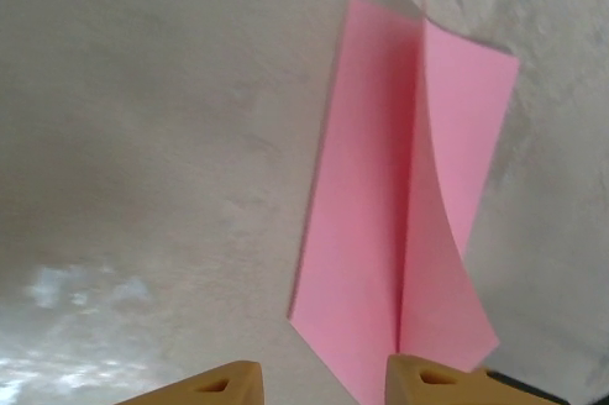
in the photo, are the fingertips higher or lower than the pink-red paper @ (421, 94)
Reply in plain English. The fingertips are lower in the photo.
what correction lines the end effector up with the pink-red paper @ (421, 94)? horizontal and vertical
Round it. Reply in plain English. Move 3 centimetres right and 3 centimetres up.
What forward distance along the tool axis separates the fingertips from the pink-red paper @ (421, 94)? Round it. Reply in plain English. Something like 10 centimetres.
